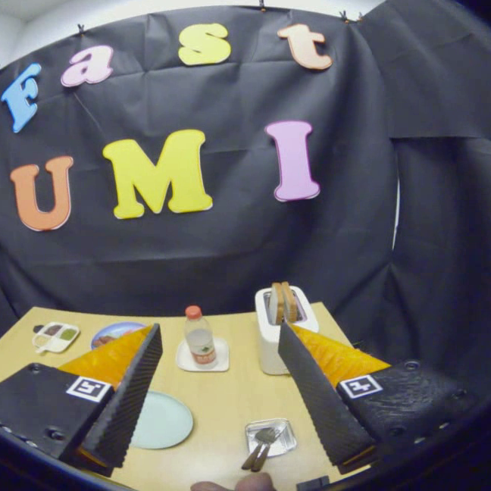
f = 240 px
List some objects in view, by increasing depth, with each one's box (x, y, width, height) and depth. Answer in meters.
- white toaster: [255, 286, 64, 88]; 0.443 m
- bottle with red cap: [185, 305, 32, 61]; 0.464 m
- bread slice: [281, 282, 18, 42]; 0.491 m
- bread slice: [270, 283, 15, 42]; 0.515 m
- orange letter U: [10, 156, 63, 75]; 0.713 m
- yellow letter M: [102, 130, 111, 89]; 0.775 m
- pink letter I: [265, 121, 55, 81]; 0.802 m

